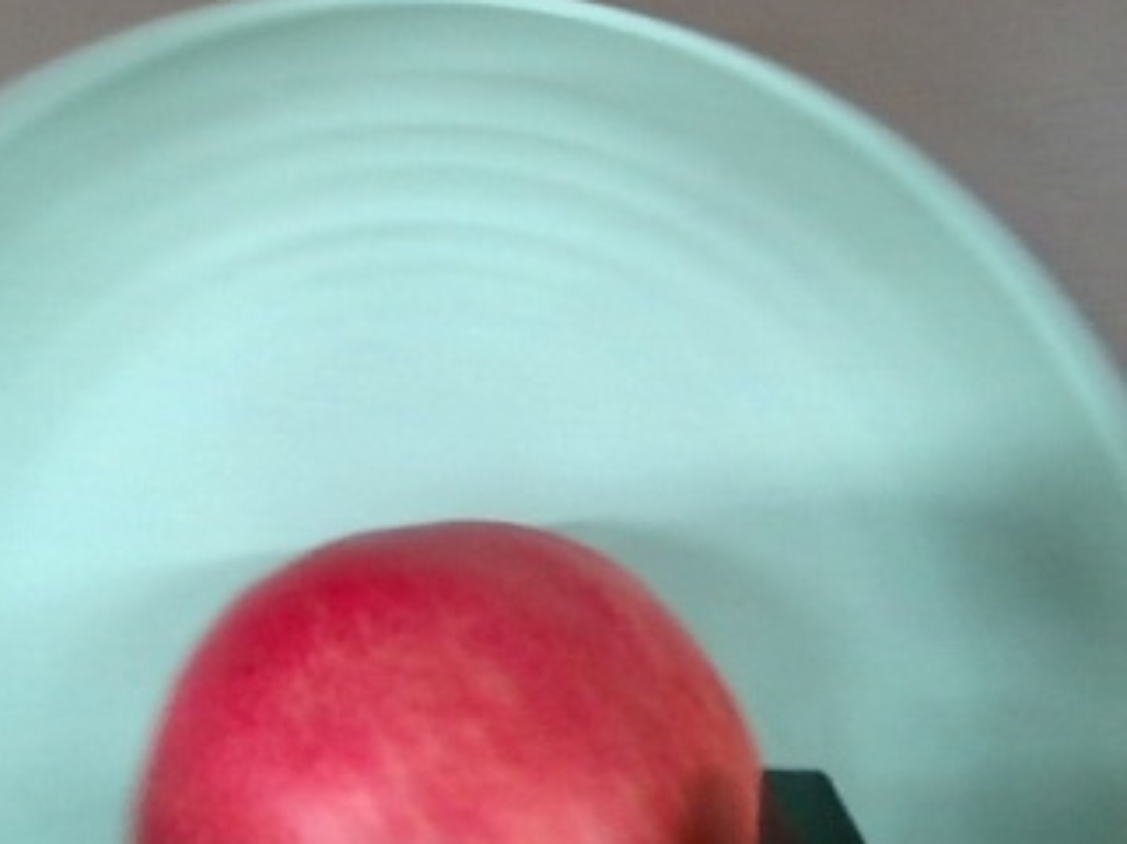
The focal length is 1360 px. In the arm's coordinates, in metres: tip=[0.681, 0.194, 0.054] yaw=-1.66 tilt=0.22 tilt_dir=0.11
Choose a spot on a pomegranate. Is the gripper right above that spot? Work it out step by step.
Pomegranate: pixel (449, 803)
Going straight down, the gripper lands at: (375, 796)
Gap right in the picture ≈ 0.011 m
Gap up in the picture ≈ 0.005 m
Picture right, in the arm's axes = (cos(yaw), sin(yaw)) = (cos(-1.66), sin(-1.66)) = (-0.089, -0.996)
Picture up, in the arm's axes = (-sin(yaw), cos(yaw)) = (0.996, -0.089)
Move = gap right · picture right + gap up · picture up = 0.011 · (-0.089, -0.996) + 0.005 · (0.996, -0.089) = (0.004, -0.011) m
Goal = tip + move = (0.681, 0.194) + (0.004, -0.011) = (0.685, 0.183) m
Length of the move = √(0.004² + (-0.011)²) = 0.012 m
Lined up (within 0.02 m)? 0.012 < 0.02, so yes
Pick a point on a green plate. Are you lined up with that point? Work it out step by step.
Green plate: pixel (288, 271)
Going straight down, the gripper lands at: (375, 796)
Gap right in the picture ≈ -0.017 m
Gap up in the picture ≈ 0.071 m
Picture right, in the arm's axes = (cos(yaw), sin(yaw)) = (cos(-1.66), sin(-1.66)) = (-0.089, -0.996)
Picture up, in the arm's axes = (-sin(yaw), cos(yaw)) = (0.996, -0.089)
Move = gap right · picture right + gap up · picture up = -0.017 · (-0.089, -0.996) + 0.071 · (0.996, -0.089) = (0.072, 0.011) m
Goal = tip + move = (0.681, 0.194) + (0.072, 0.011) = (0.753, 0.205) m
Length of the move = √(0.072² + 0.011²) = 0.073 m
Lined up (within 0.02 m)? 0.073 ≥ 0.02, so no
